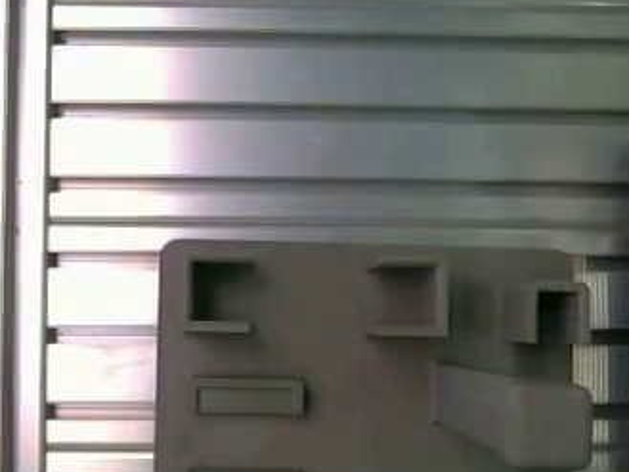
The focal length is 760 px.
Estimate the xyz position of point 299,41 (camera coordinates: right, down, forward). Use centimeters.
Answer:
(-0.9, -10.4, 41.7)

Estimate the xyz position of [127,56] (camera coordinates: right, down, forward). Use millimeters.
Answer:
(-101, -96, 407)

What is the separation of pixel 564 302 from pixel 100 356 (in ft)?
0.779

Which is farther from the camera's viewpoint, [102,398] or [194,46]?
[194,46]

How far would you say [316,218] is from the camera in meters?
0.408

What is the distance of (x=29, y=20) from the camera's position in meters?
0.403

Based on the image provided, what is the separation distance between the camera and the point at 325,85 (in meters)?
0.415

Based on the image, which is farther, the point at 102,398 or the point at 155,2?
the point at 155,2

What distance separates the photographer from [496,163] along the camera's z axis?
0.420 m

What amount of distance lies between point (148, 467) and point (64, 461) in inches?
1.75

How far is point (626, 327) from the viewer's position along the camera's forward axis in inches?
16.41

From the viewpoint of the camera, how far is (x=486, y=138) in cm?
42.1

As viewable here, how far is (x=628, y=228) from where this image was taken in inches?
16.67

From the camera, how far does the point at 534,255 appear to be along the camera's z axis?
1.348 ft

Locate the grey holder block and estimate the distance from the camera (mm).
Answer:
[375, 379], 394 mm

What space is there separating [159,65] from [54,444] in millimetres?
209

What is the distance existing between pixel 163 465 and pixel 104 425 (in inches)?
1.52

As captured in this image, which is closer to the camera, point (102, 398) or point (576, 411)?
point (576, 411)
